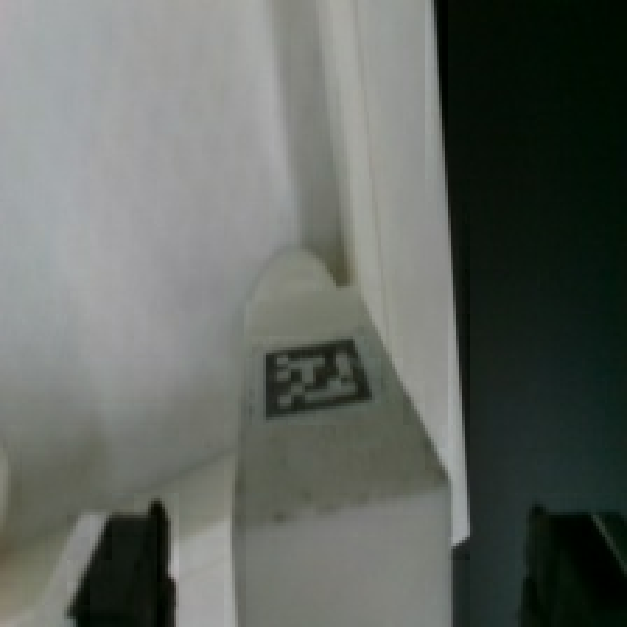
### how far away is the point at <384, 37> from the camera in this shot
0.116 m

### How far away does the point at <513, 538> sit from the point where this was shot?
0.179 m

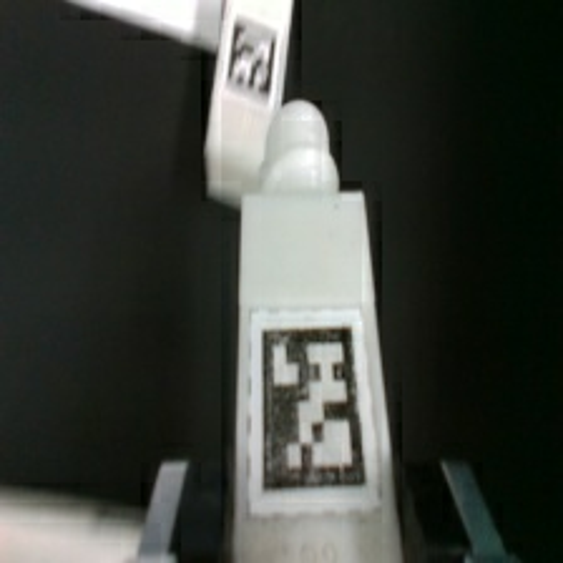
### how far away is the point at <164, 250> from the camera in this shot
0.198 m

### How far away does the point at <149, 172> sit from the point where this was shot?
0.201 m

